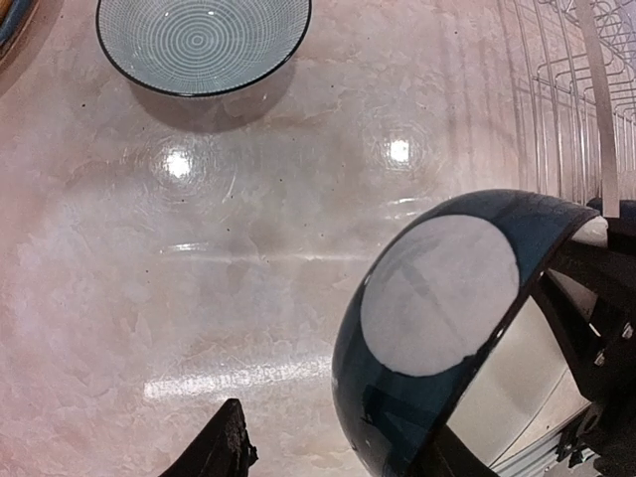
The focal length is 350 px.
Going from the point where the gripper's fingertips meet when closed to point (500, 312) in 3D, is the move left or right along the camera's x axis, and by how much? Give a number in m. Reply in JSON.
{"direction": "right", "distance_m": 0.035}

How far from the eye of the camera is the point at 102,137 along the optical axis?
0.604 ft

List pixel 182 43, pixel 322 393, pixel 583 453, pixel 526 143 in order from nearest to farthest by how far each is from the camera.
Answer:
pixel 182 43
pixel 322 393
pixel 526 143
pixel 583 453

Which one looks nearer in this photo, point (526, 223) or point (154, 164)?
point (526, 223)

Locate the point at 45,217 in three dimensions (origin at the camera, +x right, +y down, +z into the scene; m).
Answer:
(-0.175, -0.014, 0.176)

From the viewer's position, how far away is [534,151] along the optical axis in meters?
0.291

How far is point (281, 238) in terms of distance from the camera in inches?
8.86

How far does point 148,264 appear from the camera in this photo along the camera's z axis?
20.1 cm

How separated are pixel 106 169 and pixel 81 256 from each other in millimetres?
57

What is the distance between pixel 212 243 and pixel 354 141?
0.117 meters

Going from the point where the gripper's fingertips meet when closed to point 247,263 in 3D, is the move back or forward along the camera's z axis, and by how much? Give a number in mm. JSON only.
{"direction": "forward", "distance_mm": 126}

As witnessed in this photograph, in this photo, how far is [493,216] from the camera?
0.263ft

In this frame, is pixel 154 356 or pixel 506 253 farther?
pixel 154 356

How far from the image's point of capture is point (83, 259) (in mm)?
187

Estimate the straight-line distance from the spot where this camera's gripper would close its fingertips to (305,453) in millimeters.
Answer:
194

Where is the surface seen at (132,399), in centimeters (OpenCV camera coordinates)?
(-12.9, 11.1, 20.2)

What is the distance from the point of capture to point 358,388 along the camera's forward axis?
84 millimetres

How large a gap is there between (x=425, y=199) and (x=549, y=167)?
0.166 meters

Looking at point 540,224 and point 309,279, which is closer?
point 540,224

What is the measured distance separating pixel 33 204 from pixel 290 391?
0.219 metres

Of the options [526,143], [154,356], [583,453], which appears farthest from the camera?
[583,453]

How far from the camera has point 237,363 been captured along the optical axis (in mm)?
223

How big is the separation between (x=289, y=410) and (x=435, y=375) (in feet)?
0.667

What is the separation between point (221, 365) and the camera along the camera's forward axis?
220mm

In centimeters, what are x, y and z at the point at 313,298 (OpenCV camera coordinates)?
(-0.4, 4.0, 23.6)

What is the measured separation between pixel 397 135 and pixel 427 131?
0.028 metres

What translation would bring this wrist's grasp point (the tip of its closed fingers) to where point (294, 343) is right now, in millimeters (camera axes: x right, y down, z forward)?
(-18, 21, 140)
